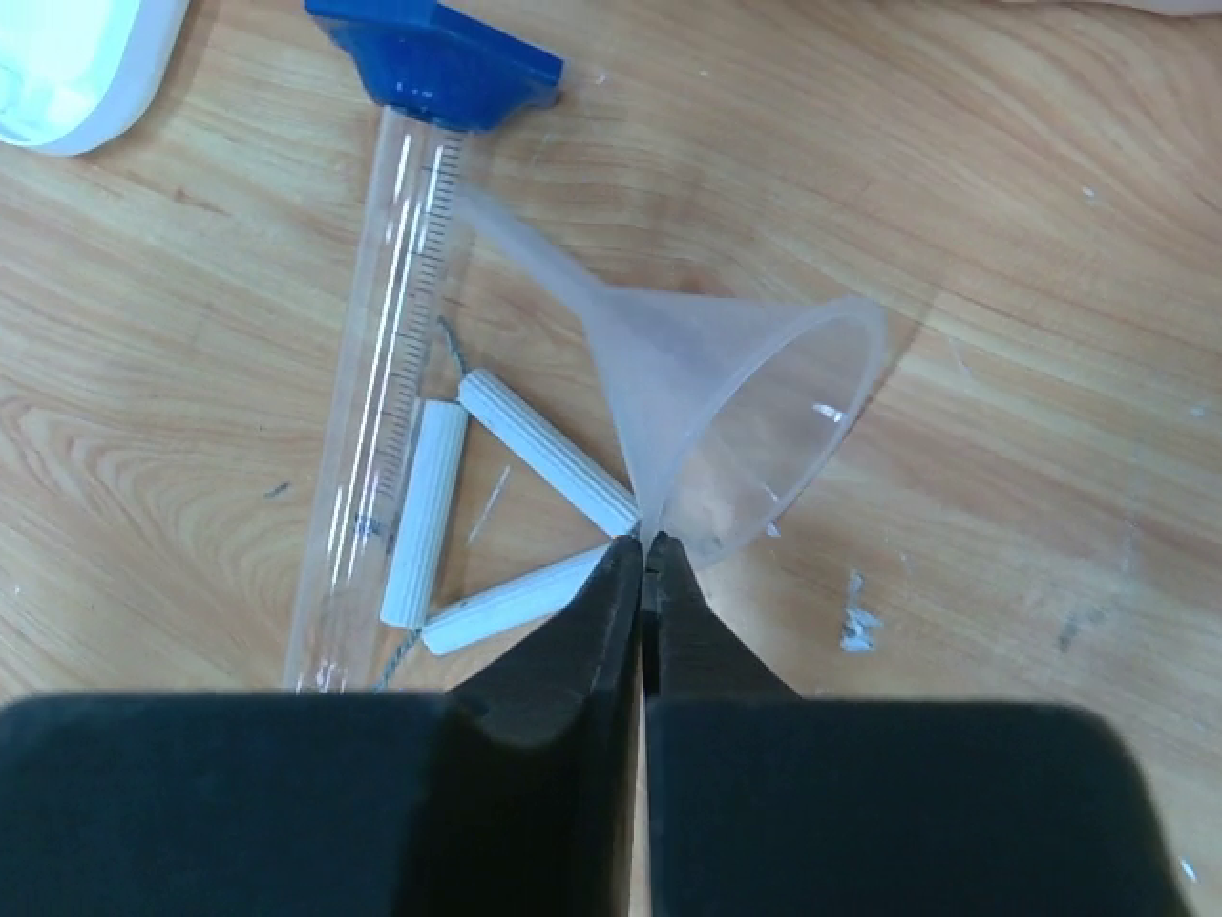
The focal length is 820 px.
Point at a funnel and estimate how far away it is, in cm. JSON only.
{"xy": [741, 449], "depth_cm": 18.2}
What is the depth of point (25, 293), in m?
0.247
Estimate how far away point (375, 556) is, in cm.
21.0
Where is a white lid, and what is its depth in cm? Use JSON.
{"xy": [39, 67], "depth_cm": 23.7}
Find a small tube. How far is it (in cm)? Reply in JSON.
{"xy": [434, 476], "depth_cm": 19.8}
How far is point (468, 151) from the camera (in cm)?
20.5
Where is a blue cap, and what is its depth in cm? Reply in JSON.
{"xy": [443, 67], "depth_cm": 16.5}
